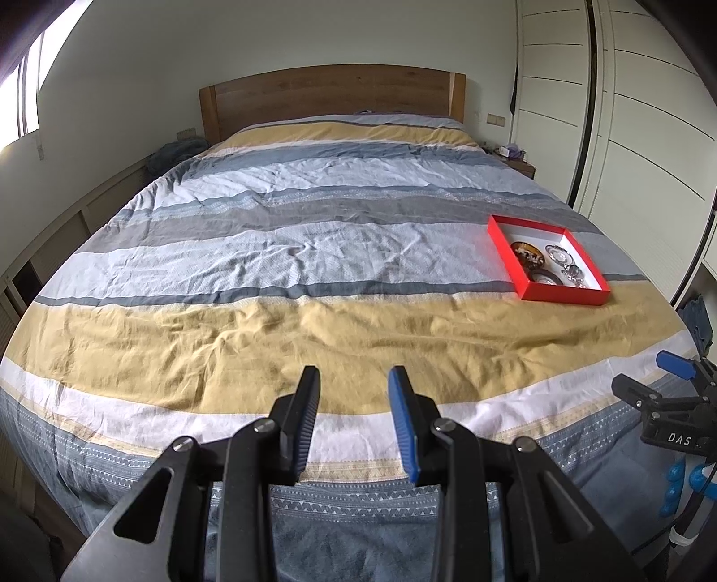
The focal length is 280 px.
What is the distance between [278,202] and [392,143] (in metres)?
0.86

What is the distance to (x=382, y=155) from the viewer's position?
100.5 centimetres

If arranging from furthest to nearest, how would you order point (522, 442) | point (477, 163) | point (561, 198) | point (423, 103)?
point (423, 103), point (561, 198), point (477, 163), point (522, 442)

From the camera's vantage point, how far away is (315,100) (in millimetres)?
1458

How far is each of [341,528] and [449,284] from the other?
0.34 metres

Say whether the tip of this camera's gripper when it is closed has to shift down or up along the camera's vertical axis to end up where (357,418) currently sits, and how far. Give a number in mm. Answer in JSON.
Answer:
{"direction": "down", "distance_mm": 77}

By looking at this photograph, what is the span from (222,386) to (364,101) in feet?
6.20

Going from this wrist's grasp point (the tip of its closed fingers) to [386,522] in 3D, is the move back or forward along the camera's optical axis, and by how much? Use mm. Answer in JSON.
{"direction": "forward", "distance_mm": 37}

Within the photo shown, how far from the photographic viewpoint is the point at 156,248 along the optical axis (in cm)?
48.8

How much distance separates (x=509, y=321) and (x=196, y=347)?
1.350 feet

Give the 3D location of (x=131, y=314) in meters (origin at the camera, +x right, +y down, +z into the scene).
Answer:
(-0.362, 0.021, 0.336)

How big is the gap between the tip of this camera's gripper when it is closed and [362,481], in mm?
131

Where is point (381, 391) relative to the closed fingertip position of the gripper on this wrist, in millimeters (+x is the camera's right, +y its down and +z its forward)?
(26, 54, 131)

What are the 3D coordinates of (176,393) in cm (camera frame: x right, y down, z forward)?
(-20.6, 10.6, 25.6)

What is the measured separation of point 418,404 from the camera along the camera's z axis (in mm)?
92

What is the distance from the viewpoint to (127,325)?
1.040 ft

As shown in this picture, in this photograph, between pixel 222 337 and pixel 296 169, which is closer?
pixel 222 337

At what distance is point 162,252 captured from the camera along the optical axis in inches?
18.70

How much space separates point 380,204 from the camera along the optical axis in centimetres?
60.0

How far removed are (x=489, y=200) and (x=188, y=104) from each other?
206.7cm

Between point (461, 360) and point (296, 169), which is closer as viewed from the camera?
point (461, 360)

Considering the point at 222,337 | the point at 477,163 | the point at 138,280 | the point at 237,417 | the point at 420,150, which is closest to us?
the point at 237,417

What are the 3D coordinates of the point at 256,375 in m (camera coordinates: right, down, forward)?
(-0.106, 0.080, 0.275)

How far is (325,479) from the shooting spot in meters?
0.20

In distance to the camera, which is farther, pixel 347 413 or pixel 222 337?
pixel 222 337

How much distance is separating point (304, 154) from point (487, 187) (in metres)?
0.73

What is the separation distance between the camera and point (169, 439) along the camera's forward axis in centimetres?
21.0
